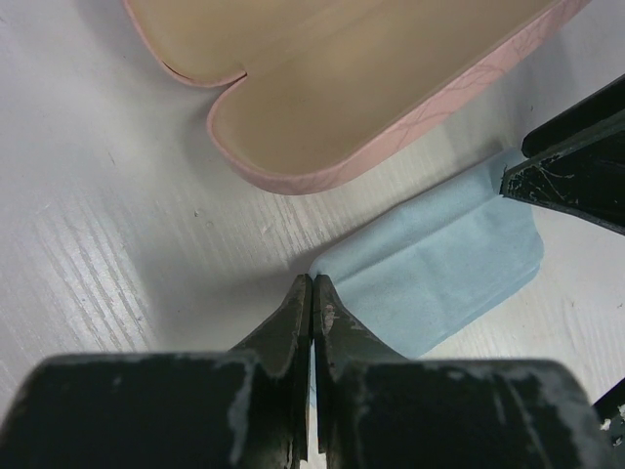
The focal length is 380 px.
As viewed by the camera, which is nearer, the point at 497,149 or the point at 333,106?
the point at 333,106

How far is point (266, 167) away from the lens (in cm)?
10.4

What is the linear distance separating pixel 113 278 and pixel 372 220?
0.10 meters

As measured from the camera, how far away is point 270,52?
13.4 cm

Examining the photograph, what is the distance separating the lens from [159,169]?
0.13m

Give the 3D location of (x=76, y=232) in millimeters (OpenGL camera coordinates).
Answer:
(-79, 1, -123)

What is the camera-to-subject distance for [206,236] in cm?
13.7

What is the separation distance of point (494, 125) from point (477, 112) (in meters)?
0.01

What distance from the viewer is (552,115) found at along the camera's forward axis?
19.1cm

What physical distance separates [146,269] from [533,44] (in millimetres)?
148

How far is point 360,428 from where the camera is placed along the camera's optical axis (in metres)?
0.03

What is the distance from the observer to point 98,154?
124 millimetres

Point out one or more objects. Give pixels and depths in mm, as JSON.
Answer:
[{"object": "cloth", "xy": [439, 265], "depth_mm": 171}]

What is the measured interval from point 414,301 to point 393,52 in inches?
4.08

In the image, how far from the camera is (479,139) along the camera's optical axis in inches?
6.93

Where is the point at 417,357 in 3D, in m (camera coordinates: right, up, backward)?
(0.045, -0.056, -0.172)

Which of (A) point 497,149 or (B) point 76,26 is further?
(A) point 497,149

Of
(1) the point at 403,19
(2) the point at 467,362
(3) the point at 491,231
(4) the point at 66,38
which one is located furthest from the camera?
(3) the point at 491,231
